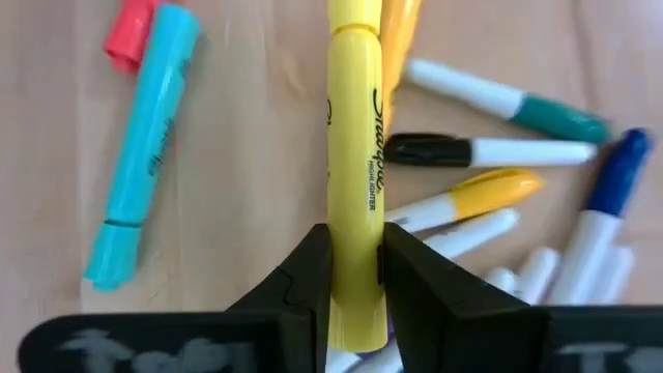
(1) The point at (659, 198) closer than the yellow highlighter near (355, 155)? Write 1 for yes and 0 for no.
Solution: 0
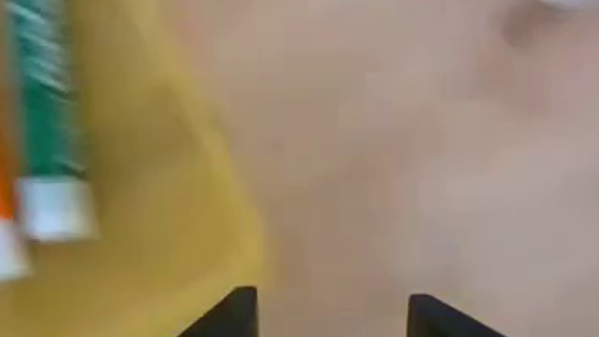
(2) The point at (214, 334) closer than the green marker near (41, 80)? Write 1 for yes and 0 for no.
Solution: 1
